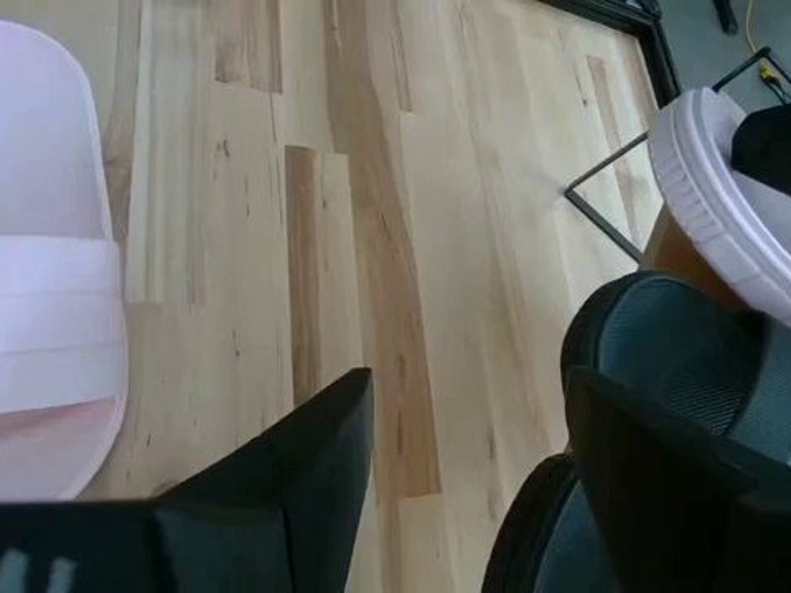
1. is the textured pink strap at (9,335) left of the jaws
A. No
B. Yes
B.
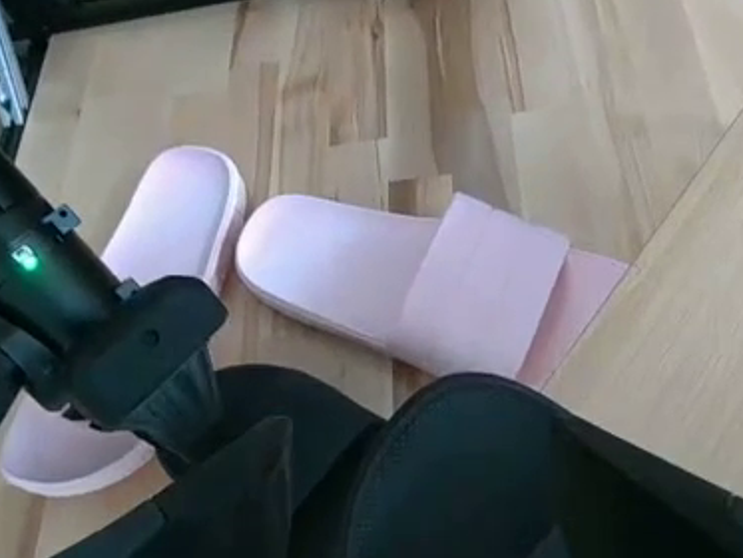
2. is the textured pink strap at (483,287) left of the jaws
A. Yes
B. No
B.
